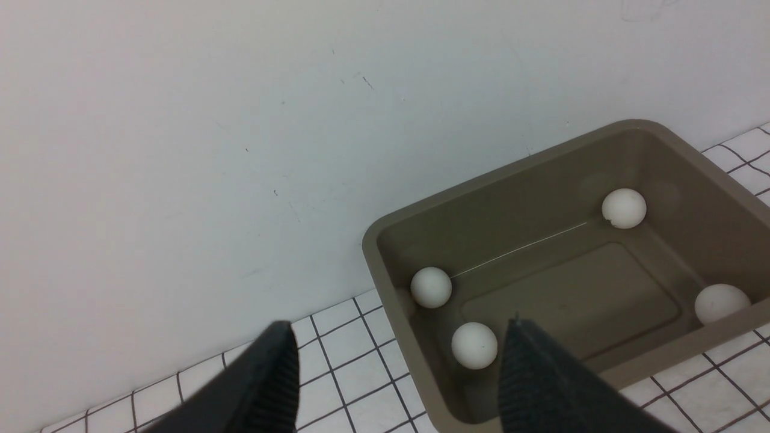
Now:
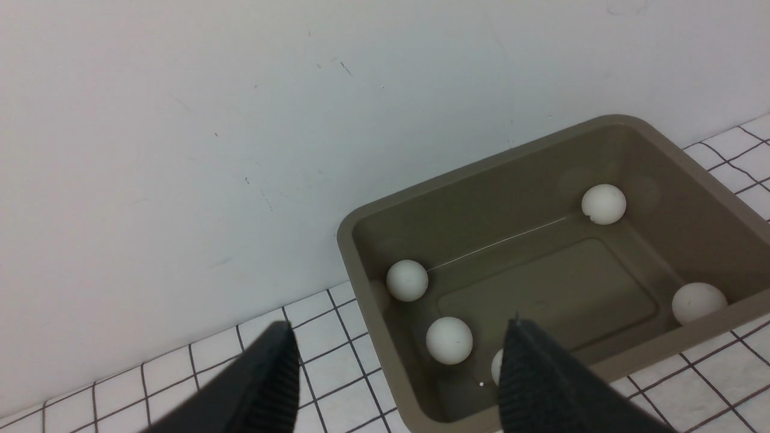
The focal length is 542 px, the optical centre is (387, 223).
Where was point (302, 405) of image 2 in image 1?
[332, 410]
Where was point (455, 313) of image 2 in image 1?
[479, 318]
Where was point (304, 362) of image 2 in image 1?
[333, 369]
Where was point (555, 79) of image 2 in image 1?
[571, 88]
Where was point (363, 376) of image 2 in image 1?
[391, 382]
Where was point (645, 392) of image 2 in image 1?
[670, 394]
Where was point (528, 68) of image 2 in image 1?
[544, 78]
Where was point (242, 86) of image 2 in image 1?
[270, 105]
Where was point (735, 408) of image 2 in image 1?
[762, 408]
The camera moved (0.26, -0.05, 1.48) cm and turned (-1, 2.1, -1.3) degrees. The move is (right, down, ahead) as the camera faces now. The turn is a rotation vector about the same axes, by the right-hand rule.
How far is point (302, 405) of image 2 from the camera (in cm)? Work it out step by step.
In image 1: (332, 410)
Lens distortion: small
Without the rotation = (332, 410) rotated by (1, -2.1, 1.3) degrees = (308, 399)
Disparity in x = 308 - 302 = 6 px, too small to triangulate
Depth by eye ≈ 46.8 cm
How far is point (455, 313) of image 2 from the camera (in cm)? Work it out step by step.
In image 1: (479, 318)
Lens distortion: small
Without the rotation = (479, 318) rotated by (1, -2.1, 1.3) degrees = (456, 310)
Disparity in y = 310 - 313 = -3 px, too small to triangulate
Depth by eye ≈ 49.7 cm
